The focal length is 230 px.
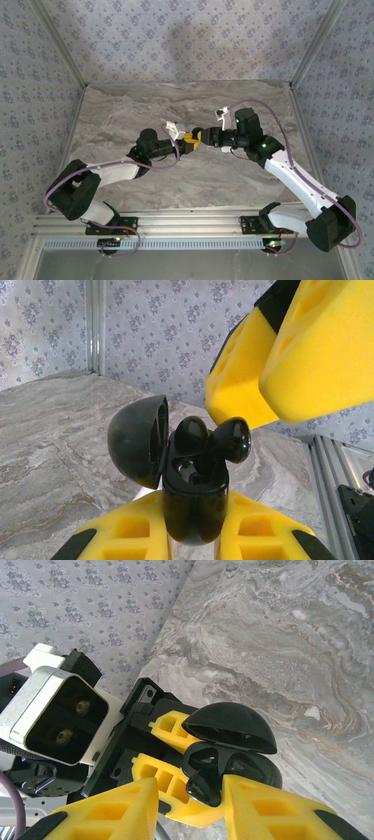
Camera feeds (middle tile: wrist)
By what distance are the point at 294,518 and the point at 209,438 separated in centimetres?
36.7

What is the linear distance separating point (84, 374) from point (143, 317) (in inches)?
9.64

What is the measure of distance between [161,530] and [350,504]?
0.463 m

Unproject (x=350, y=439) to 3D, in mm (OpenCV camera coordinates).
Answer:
(445, 52, 611)

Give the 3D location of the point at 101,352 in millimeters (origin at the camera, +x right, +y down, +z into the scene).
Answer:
(-283, -228, 764)

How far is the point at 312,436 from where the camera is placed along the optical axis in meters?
0.643

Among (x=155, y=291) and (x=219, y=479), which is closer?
(x=219, y=479)

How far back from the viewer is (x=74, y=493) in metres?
0.328

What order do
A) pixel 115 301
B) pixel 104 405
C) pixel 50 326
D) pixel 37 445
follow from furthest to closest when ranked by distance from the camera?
1. pixel 115 301
2. pixel 50 326
3. pixel 104 405
4. pixel 37 445

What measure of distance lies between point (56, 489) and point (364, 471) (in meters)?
0.624

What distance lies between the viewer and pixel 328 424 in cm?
61.5

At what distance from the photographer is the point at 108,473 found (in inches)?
14.73

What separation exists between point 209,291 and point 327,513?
55.4 cm

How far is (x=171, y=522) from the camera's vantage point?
0.240 ft

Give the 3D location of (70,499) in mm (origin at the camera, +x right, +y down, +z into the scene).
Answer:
(-162, 111, 320)

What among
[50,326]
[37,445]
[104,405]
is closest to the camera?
[37,445]

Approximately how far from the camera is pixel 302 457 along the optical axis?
529 millimetres

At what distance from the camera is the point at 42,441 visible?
40.6 centimetres

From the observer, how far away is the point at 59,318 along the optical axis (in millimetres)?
613

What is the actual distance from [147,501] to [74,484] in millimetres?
309

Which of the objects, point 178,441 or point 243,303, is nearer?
point 178,441

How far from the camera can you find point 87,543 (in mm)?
60

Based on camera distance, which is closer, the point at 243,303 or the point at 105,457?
the point at 105,457
